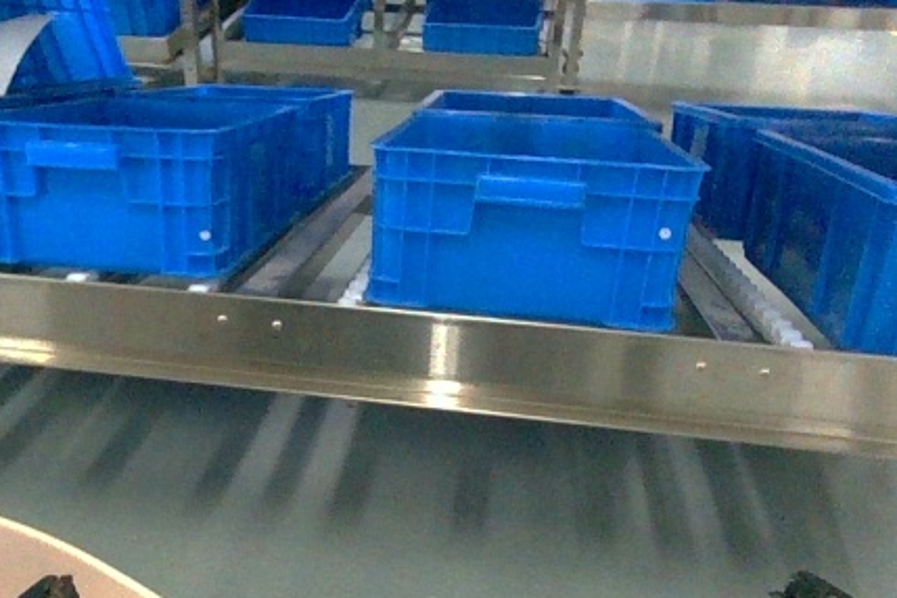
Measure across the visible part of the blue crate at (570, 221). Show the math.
Actual size ≈ 29.9 cm
Opposite edges: (375, 202), (683, 232)
Size in the image = √((683 − 375)² + (232 − 202)²) = 309 px
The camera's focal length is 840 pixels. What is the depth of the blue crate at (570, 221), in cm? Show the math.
Distance from the camera = focal length × actual size / size in the image = 840 × 29.9 / 309 = 81.3 cm
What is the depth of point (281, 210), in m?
1.182
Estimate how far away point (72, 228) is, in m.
0.963
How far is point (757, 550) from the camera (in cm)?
92.3
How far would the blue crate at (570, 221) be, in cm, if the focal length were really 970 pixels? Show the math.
Distance from the camera = focal length × actual size / size in the image = 970 × 29.9 / 309 = 93.9 cm
